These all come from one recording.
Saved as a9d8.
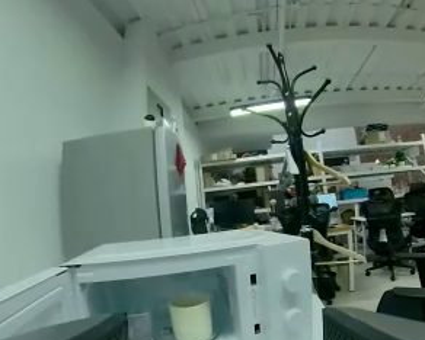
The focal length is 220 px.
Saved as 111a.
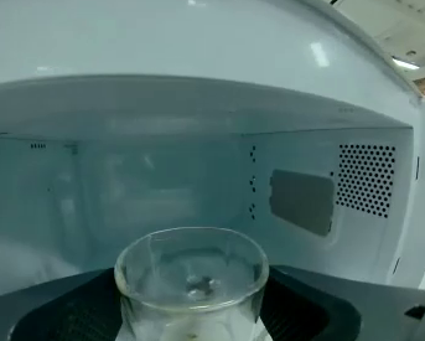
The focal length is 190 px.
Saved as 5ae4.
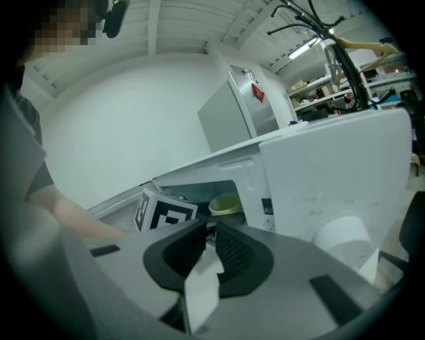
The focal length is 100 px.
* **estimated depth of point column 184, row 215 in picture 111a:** 31 centimeters
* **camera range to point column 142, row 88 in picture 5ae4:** 80 centimeters
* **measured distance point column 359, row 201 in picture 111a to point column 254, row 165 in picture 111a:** 18 centimeters
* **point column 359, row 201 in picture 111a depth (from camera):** 16 centimeters
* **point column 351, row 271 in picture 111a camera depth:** 16 centimeters
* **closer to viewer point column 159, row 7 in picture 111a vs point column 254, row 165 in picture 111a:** point column 159, row 7 in picture 111a
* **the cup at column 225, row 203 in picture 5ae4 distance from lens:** 26 centimeters
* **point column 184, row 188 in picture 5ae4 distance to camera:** 36 centimeters
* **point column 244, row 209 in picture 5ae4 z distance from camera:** 11 centimeters
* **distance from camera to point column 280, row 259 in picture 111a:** 26 centimeters
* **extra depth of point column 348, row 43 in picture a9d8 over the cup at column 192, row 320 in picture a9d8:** 169 centimeters
